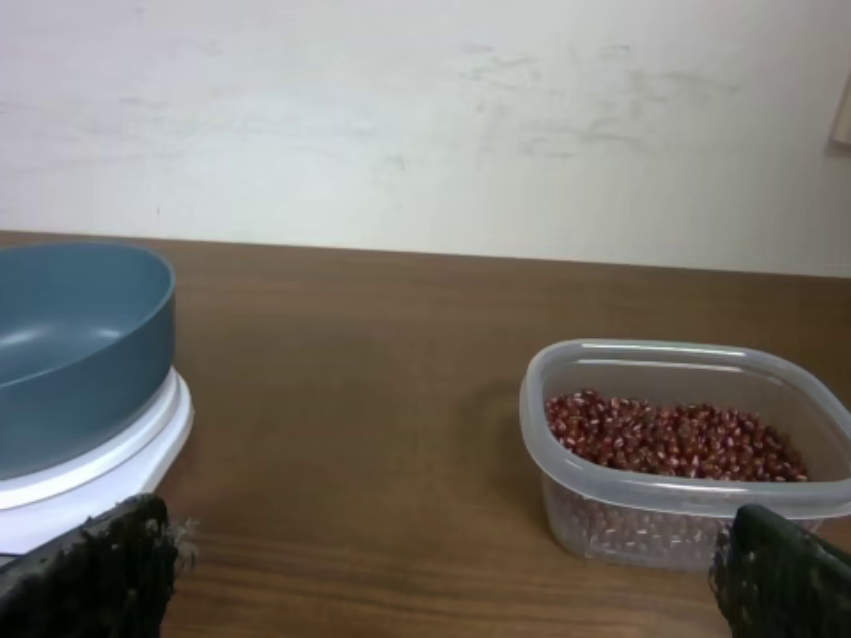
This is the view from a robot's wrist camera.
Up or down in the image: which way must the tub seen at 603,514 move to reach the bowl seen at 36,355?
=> Up
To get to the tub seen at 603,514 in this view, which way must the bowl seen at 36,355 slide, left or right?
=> Right
